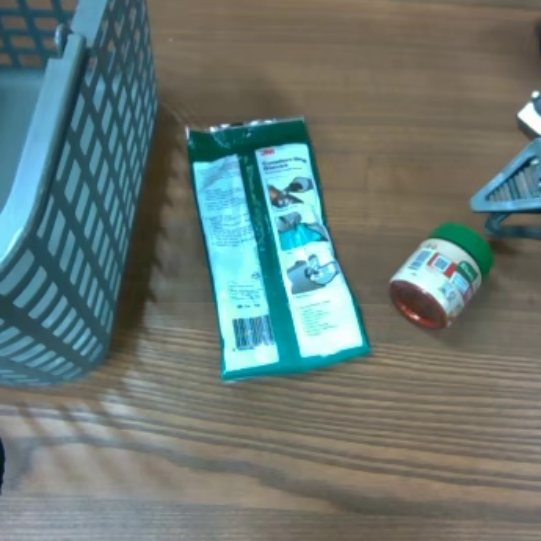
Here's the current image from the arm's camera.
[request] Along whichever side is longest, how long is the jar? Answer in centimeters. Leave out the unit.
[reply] 10.1
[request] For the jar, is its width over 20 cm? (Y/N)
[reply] N.
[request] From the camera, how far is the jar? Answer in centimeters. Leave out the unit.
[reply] 44.4
